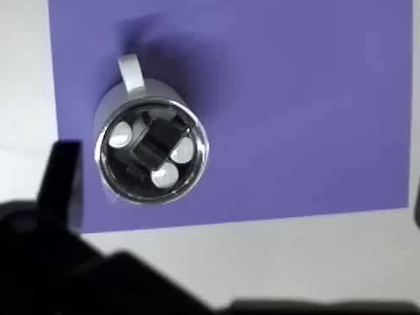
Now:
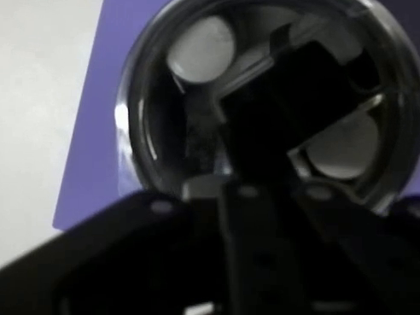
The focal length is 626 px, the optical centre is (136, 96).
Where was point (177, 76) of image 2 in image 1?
[112, 146]
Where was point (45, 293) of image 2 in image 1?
on the gripper
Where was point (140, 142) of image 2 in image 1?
[106, 172]
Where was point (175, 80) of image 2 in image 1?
[113, 148]
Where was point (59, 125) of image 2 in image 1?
hidden
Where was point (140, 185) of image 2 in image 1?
[114, 193]
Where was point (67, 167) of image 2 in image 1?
hidden
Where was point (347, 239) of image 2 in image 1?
on the gripper
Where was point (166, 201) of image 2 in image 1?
on the gripper
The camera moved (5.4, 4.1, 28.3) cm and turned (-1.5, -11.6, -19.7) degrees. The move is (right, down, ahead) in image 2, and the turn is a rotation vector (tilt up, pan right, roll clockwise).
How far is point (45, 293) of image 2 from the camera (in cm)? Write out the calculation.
In image 1: it moves with the camera, so can't triangulate
Estimated depth ~ 9.6 cm
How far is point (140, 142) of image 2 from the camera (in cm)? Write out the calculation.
In image 1: (106, 172)
Lens distortion: small
Without the rotation = (106, 172) rotated by (1.5, 11.6, 19.7) degrees = (210, 163)
Disparity in x = 210 - 140 = 70 px
Pixels from centre = 210 - 136 = 74 px
Depth = (focal length * move right - pixels from centre * move ahead) / disparity = (626 * 5.4 - 74 * 28.3) / 70 = (3380.4 - 2094.2) / 70 = 1286.2 / 70 = 18.4 cm
